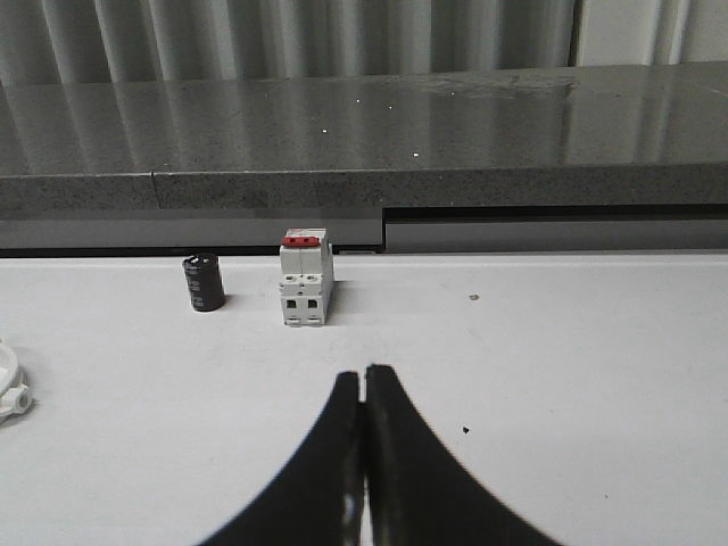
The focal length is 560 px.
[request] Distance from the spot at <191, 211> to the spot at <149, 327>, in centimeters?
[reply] 14.2 cm
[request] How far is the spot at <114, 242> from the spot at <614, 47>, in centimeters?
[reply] 91.7 cm
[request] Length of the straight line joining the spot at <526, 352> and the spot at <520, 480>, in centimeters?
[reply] 12.6 cm
